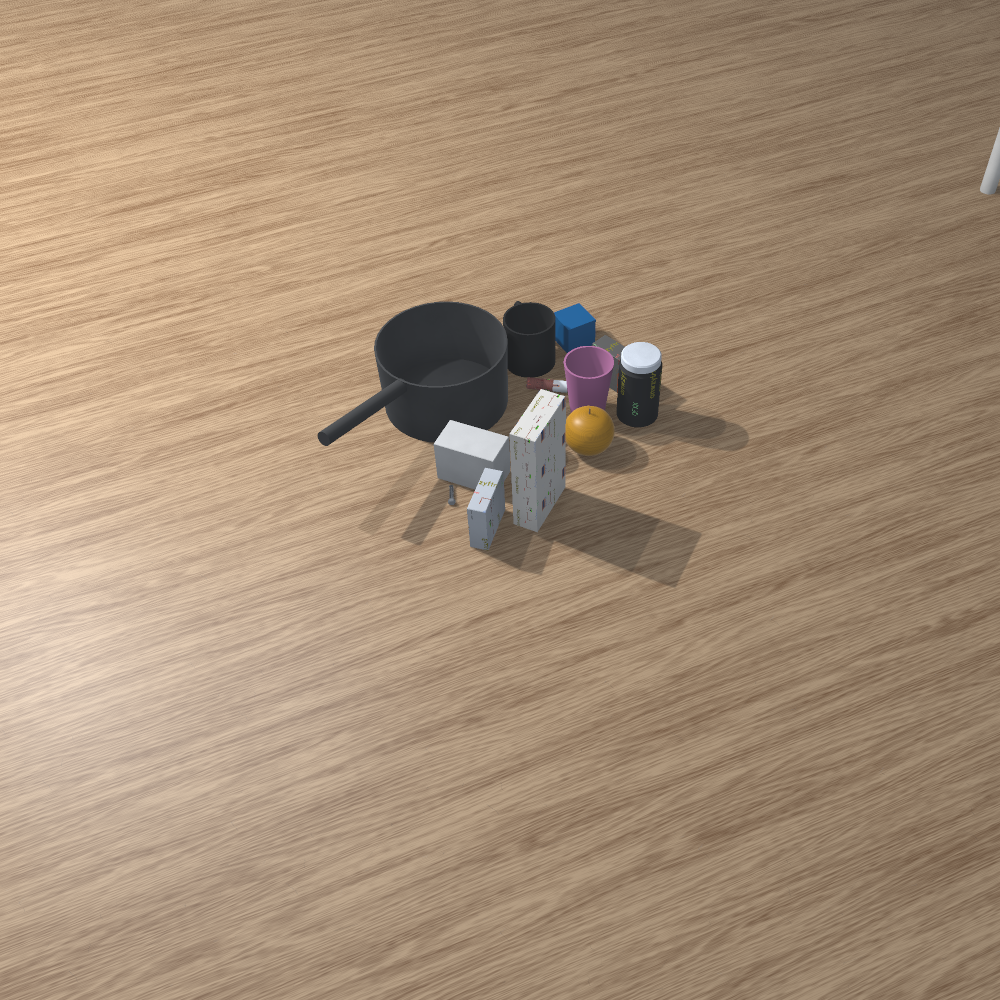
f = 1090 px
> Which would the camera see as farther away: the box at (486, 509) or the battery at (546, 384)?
battery
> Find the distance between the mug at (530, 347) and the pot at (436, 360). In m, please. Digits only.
0.17
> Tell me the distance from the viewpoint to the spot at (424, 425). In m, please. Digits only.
1.63
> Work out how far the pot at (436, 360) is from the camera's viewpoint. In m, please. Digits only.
1.78
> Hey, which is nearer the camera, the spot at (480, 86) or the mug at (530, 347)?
mug at (530, 347)
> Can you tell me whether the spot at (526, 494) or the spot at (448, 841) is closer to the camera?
spot at (448, 841)
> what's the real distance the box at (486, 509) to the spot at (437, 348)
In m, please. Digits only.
0.41
